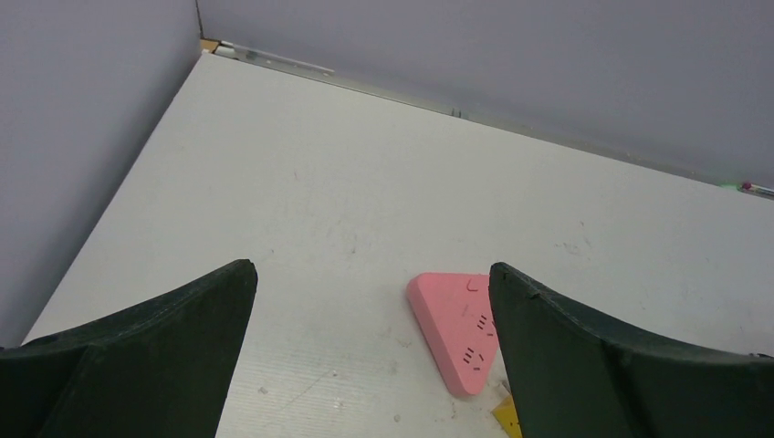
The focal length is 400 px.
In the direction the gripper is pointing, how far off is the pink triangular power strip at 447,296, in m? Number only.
0.132
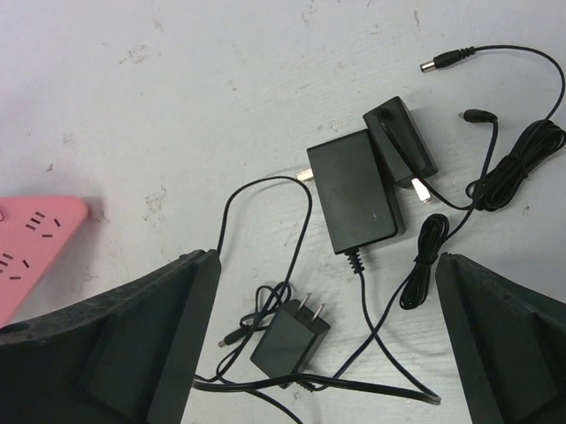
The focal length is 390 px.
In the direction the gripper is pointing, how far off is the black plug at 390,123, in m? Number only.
0.108
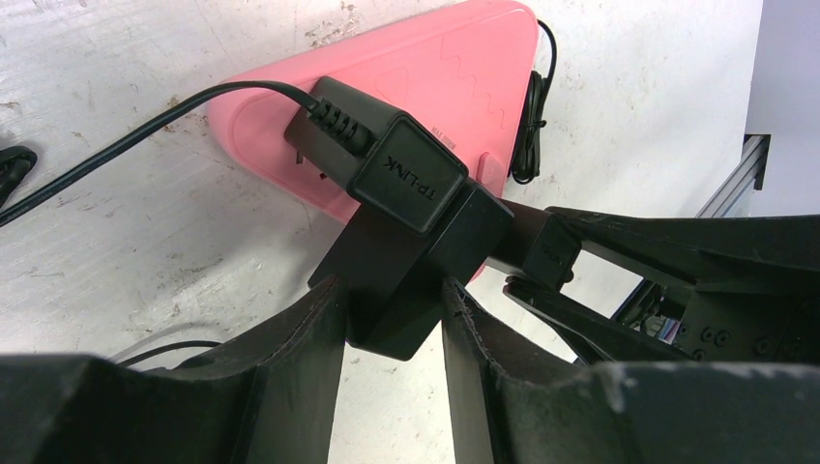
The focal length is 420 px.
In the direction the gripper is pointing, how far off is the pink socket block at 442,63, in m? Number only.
0.071
